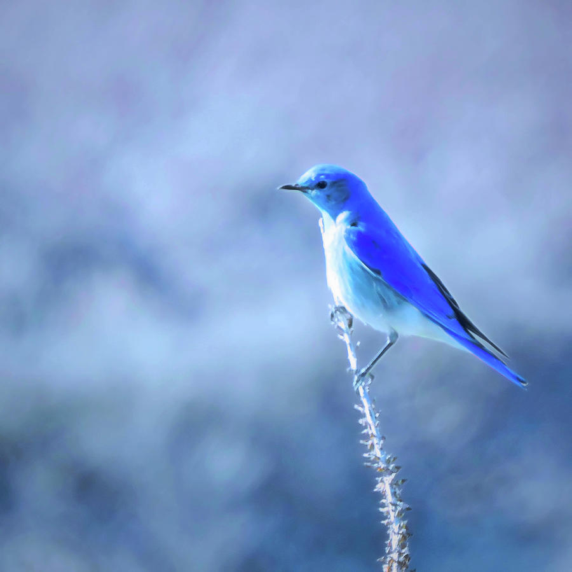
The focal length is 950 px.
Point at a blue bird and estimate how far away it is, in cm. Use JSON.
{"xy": [386, 272], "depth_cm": 50.2}
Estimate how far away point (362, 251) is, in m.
0.50
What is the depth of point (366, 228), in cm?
50.9
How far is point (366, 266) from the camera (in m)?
0.50
